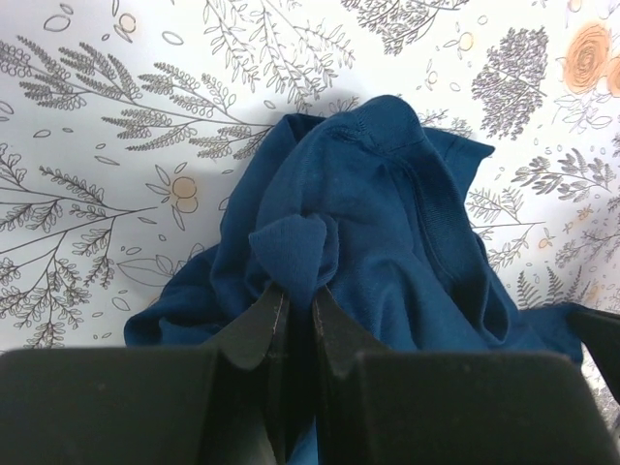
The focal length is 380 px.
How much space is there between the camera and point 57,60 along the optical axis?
13.8 cm

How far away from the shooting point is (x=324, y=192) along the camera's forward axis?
0.572 feet

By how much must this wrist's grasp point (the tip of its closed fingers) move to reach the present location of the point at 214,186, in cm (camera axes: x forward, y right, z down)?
(2.8, -4.0, -4.1)

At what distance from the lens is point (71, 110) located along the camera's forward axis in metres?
0.15

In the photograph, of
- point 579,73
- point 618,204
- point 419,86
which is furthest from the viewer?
point 618,204

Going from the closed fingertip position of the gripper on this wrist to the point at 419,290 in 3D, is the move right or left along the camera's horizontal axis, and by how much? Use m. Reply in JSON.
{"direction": "right", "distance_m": 0.048}

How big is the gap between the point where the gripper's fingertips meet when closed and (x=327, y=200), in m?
0.04

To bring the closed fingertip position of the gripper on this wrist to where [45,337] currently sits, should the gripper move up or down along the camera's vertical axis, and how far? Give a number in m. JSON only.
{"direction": "down", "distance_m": 0.029}

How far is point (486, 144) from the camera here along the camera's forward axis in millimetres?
229

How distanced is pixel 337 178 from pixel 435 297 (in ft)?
0.22

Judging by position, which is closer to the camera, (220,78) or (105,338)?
(220,78)

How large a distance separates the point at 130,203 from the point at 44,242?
0.126 feet

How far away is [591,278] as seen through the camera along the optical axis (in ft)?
1.09

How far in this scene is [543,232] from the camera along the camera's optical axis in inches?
11.09

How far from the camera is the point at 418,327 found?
0.15 meters

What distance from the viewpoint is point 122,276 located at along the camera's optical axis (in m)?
0.18

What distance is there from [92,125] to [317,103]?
0.10 meters

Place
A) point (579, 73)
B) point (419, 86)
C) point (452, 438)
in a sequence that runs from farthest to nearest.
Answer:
point (579, 73), point (419, 86), point (452, 438)

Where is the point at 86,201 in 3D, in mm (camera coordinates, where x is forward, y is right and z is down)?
(160, -91, -14)

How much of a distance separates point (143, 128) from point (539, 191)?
10.03 inches

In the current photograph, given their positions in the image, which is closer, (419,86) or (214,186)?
(214,186)

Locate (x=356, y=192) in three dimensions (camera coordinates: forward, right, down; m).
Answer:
(0.179, 0.026, -0.021)

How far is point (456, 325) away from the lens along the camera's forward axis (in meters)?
0.15

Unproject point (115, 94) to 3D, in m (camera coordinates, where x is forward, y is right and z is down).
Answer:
(0.149, -0.074, -0.056)

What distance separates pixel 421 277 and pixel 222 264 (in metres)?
0.08

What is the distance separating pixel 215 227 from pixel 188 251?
18 mm

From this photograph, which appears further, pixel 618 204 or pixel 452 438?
pixel 618 204
